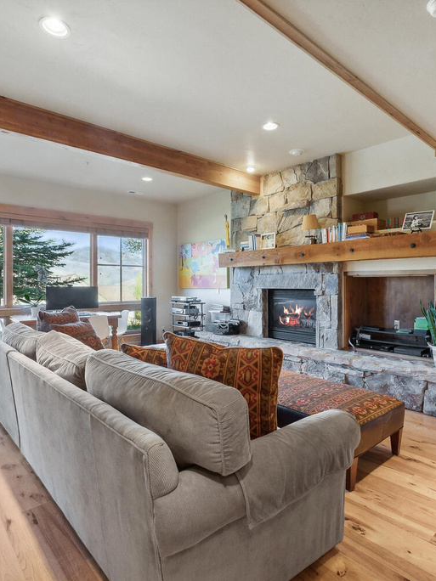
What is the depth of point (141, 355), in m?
1.723
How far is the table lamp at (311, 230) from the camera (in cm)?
429.7
